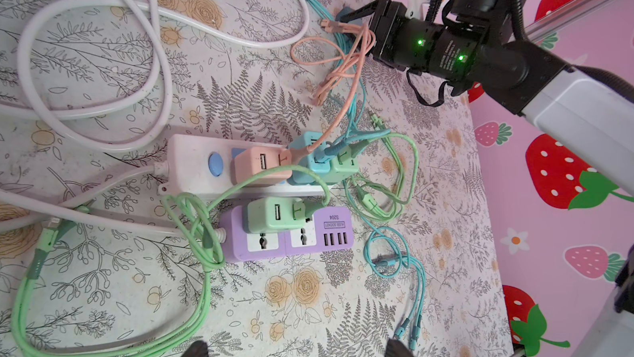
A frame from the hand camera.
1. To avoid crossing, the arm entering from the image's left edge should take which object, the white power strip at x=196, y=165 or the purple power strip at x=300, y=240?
the white power strip
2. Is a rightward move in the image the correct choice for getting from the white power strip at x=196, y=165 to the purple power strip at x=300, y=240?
yes
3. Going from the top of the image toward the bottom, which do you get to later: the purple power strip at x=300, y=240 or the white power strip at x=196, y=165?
the purple power strip
